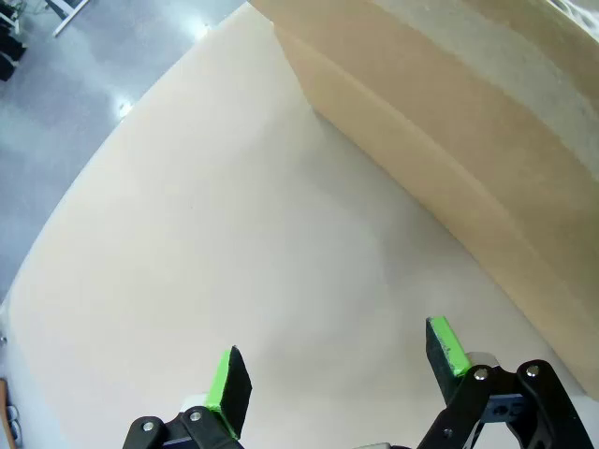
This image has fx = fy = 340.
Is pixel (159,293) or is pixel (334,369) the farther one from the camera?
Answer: pixel (159,293)
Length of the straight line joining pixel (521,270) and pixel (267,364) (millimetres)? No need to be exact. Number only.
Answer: 189
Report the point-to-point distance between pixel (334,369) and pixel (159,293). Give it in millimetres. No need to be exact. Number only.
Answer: 159
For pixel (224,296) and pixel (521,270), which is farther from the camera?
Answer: pixel (224,296)
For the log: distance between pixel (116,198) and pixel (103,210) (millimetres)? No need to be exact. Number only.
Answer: 21
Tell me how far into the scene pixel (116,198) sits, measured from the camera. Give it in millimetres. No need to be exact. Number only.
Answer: 298
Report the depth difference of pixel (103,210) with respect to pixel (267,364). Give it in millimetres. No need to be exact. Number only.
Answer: 54
